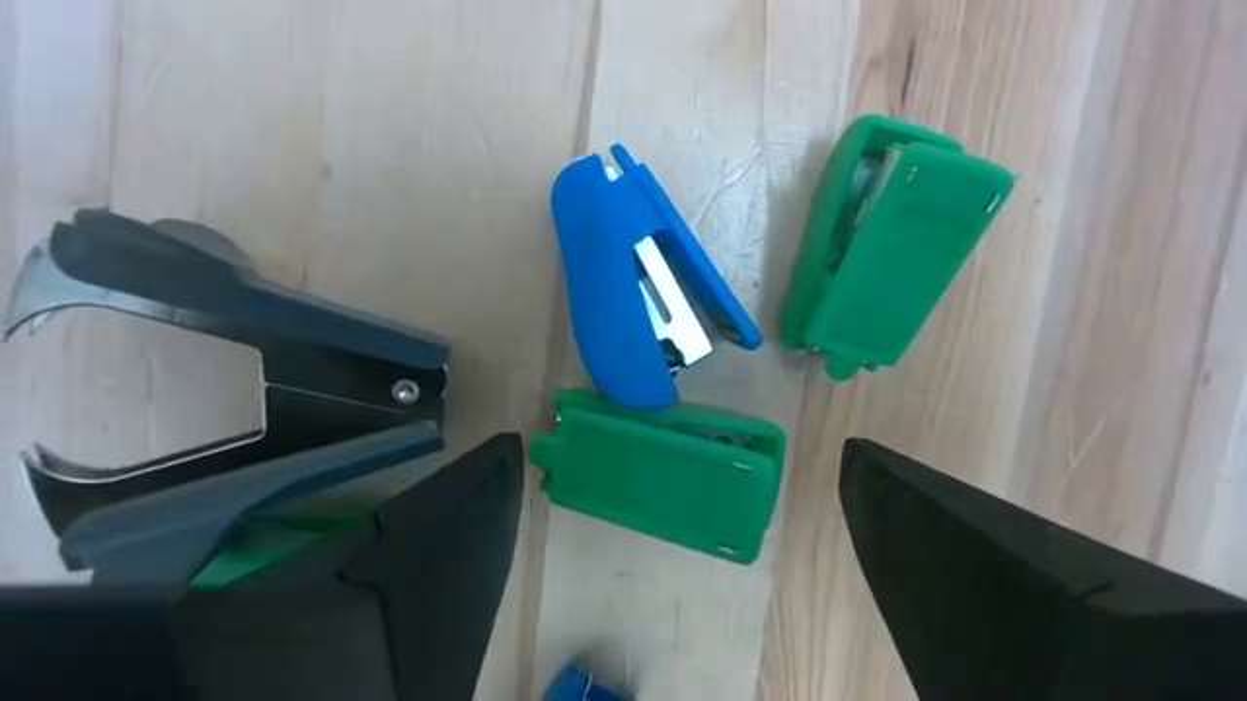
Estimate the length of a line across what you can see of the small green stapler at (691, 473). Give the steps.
True size: about 3.5 cm
Edges: (553, 429), (776, 500)
Size in the image = sqrt((776 - 553)^2 + (500 - 429)^2) = 234 px
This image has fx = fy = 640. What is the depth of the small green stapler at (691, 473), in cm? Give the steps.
Depth = focal length * true size / size in the image = 640 * 3.5 / 234 = 9.6 cm
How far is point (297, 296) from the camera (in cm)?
9.1
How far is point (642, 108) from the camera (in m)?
0.11
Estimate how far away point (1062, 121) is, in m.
0.11
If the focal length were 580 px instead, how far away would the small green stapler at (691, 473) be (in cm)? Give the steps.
Depth = focal length * true size / size in the image = 580 * 3.5 / 234 = 8.7 cm
